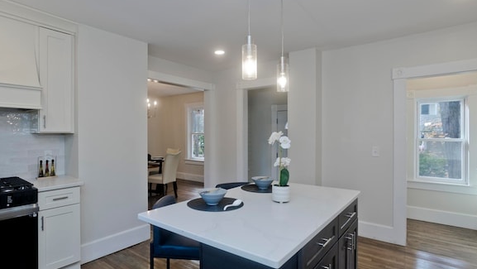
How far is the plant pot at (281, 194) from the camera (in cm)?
186.2
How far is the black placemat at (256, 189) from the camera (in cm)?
233.5
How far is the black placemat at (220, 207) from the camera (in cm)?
180.5
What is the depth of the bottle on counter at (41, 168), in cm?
282.6
